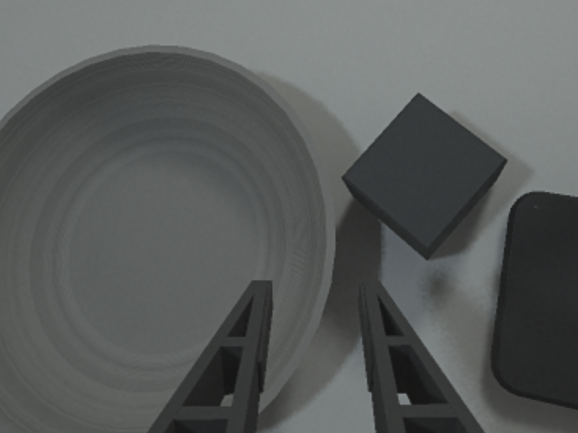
| depth at the surface at (14, 380) | 21 centimetres |
| depth excess of the bowl @ (126, 247) over the surface at (559, 199) | 4 centimetres |
| lens-to-block @ (424, 175) distance | 18 centimetres |
| the surface at (46, 41)/the surface at (210, 96) farther from lens | the surface at (46, 41) |
